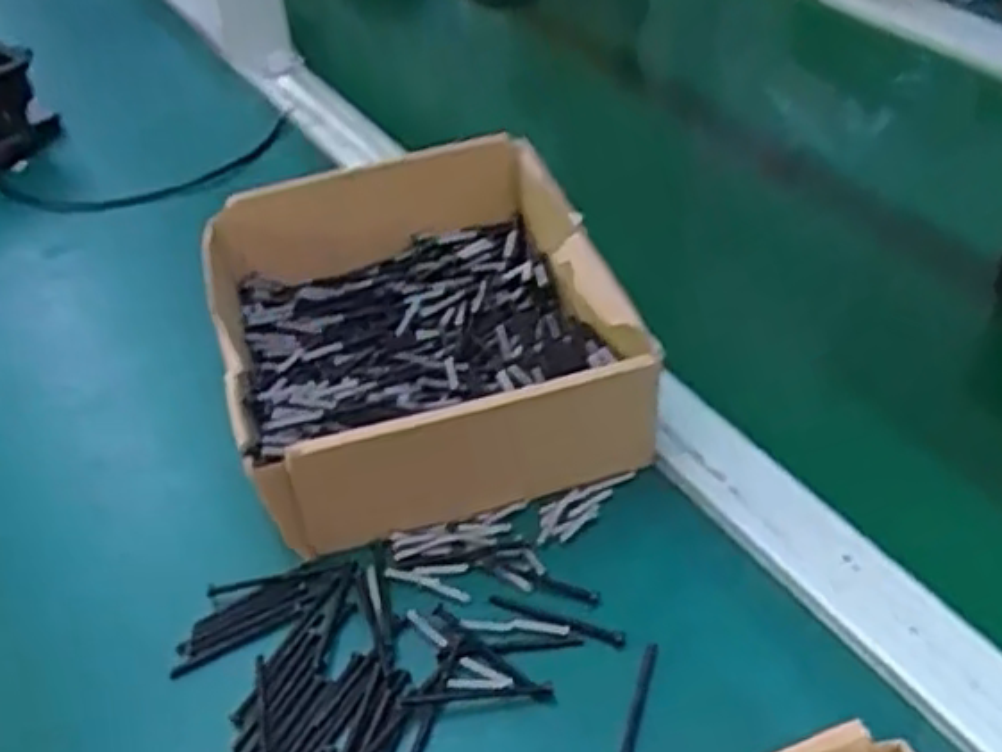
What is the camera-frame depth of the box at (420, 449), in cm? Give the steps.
Edge pixels: (236, 449), (655, 337)
Real size across the view ≈ 22.1 cm
Apparent size = √((655 − 236)² + (449 − 337)²) = 434 px
Focal length ≈ 1080 px
Depth = focal length × real size / apparent size = 1080 × 22.1 / 434 = 55.0 cm
